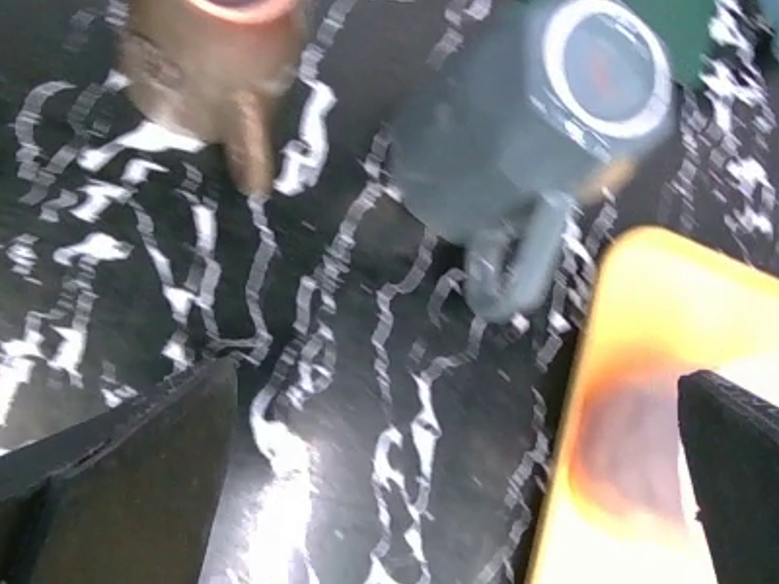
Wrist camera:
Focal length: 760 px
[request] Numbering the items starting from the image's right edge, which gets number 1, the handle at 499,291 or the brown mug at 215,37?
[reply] The handle
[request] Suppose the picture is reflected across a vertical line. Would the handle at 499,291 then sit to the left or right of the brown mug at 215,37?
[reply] Left
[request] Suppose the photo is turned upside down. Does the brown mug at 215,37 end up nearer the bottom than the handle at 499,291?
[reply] Yes
